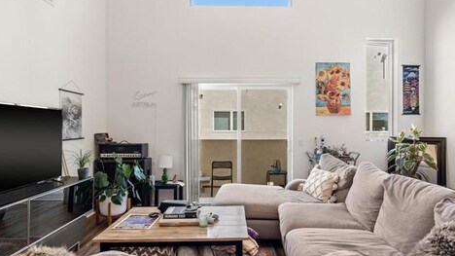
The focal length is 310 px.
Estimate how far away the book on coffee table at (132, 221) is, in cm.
253.1
